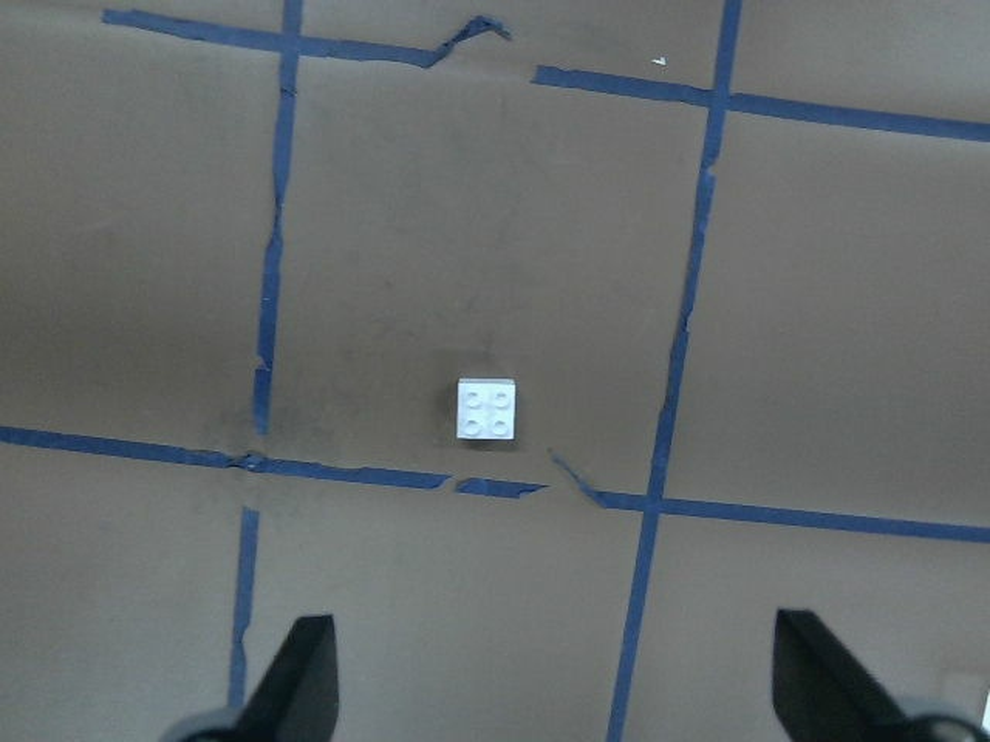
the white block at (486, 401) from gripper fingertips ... 24.1 centimetres.
